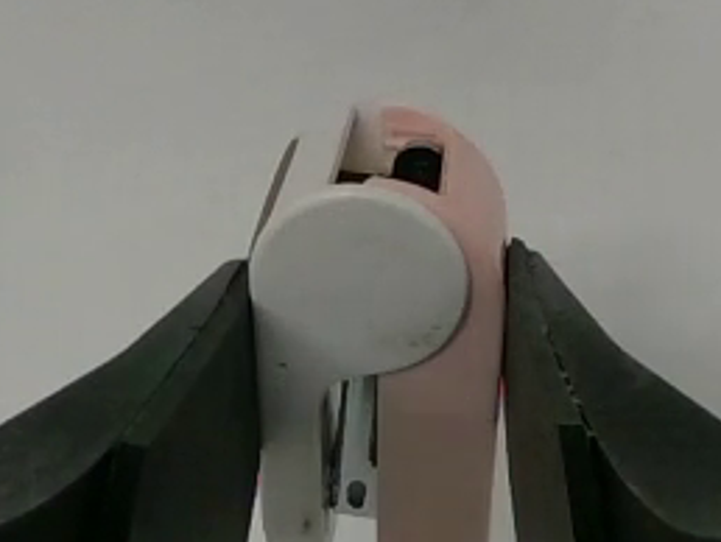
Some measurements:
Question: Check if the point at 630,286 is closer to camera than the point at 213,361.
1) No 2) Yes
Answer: 1) No

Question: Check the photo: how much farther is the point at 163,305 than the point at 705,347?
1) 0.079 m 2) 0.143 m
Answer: 1) 0.079 m

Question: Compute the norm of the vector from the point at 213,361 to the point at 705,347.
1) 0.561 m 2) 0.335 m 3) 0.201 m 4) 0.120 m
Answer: 3) 0.201 m

